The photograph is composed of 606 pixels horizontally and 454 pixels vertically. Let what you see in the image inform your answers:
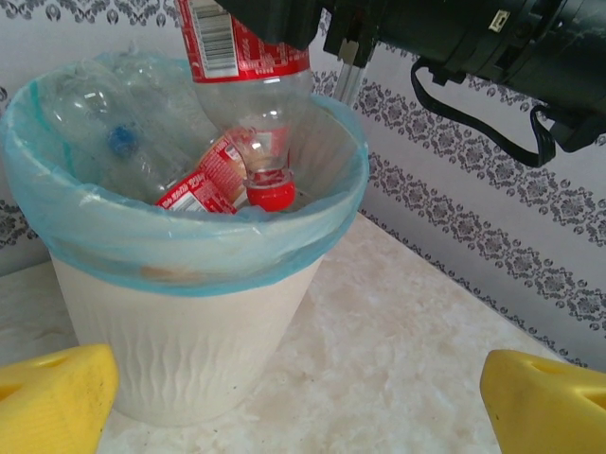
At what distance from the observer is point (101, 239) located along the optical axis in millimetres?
197

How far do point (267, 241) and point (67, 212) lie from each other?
0.108 m

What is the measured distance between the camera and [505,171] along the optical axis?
0.657 meters

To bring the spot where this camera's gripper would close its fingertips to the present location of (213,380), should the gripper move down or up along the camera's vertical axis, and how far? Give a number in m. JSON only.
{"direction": "down", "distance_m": 0.102}

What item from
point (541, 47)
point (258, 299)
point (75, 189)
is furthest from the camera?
point (258, 299)

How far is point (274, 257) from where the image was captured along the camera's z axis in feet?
0.742

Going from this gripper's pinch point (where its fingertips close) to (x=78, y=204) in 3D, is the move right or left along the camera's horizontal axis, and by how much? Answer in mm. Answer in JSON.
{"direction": "left", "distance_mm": 115}

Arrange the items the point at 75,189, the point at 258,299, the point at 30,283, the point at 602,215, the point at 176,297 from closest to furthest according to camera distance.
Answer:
the point at 75,189 → the point at 176,297 → the point at 258,299 → the point at 30,283 → the point at 602,215

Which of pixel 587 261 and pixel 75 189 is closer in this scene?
pixel 75 189

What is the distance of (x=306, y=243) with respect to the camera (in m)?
0.239

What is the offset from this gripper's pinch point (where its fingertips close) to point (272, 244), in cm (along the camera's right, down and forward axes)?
(-1.5, -2.6, 12.5)

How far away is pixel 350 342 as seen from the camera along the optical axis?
53.7 cm

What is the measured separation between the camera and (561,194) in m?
0.611

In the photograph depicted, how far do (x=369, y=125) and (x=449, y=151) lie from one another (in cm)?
18.1

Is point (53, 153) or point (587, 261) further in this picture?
point (587, 261)

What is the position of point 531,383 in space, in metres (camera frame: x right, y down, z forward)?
(0.048, 0.031, 0.076)

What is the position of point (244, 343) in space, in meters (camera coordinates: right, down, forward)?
(-0.043, 0.095, 0.310)

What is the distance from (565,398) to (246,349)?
0.279m

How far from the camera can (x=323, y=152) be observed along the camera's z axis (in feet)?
1.211

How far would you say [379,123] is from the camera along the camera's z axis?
789 millimetres

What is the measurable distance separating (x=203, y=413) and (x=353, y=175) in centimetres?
28.7

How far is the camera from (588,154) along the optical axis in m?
0.570

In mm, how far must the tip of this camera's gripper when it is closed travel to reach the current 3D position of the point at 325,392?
412

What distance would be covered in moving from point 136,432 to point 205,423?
0.229 ft

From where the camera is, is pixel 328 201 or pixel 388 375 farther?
pixel 388 375

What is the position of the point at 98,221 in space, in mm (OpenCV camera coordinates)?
(-103, -4, 193)

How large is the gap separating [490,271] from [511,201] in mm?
149
